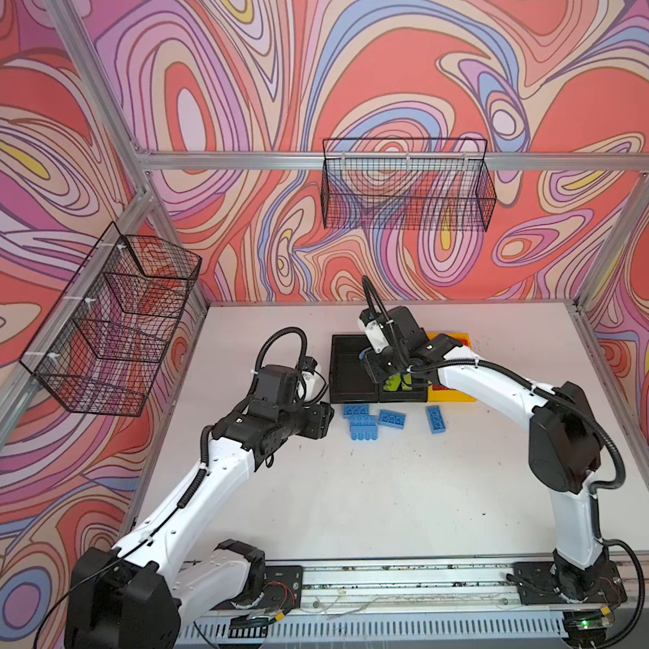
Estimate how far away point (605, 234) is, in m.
1.108
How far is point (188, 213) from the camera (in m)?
1.034
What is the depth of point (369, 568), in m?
0.781
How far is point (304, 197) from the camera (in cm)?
101.8
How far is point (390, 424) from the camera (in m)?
0.963
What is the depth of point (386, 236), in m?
1.114
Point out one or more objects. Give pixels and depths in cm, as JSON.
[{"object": "blue lego brick", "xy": [437, 424], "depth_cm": 95.6}]
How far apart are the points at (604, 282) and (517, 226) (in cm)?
33.7
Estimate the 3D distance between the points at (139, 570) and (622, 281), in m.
1.213
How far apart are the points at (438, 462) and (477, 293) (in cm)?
59.6
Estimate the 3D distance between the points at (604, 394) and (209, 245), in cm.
115.2
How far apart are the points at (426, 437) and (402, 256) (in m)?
0.528
